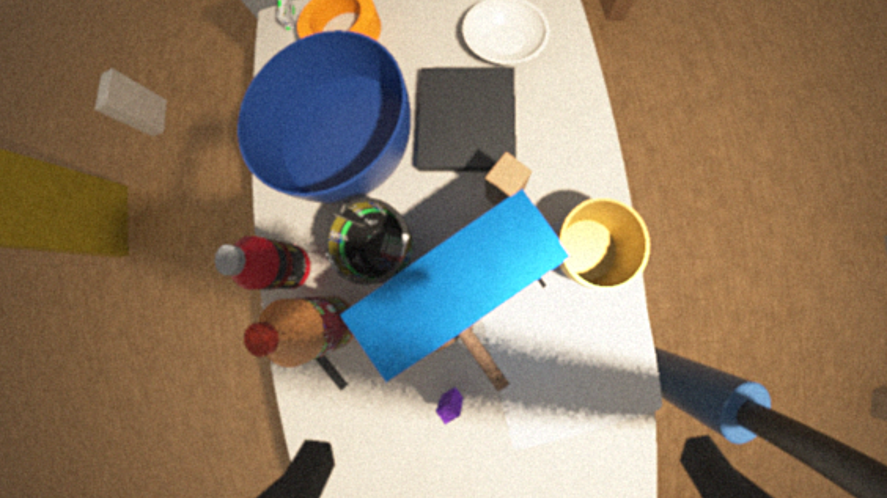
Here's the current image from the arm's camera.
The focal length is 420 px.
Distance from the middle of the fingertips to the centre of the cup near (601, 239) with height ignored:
15.2 cm
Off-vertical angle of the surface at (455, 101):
90 degrees
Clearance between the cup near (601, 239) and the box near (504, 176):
5.7 cm
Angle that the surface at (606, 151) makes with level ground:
0 degrees
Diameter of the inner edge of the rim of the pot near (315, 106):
20.1 cm
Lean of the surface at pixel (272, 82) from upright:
4 degrees
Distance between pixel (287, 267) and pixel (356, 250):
8.6 cm
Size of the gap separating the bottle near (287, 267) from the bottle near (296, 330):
2.8 cm
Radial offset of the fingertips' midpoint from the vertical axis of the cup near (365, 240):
16.2 cm
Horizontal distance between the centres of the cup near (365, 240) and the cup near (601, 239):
24.8 cm
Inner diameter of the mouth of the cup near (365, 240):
8.1 cm
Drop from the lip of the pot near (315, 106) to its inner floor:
9.7 cm
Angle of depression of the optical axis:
83 degrees
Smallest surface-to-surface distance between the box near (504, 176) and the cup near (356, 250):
9.2 cm
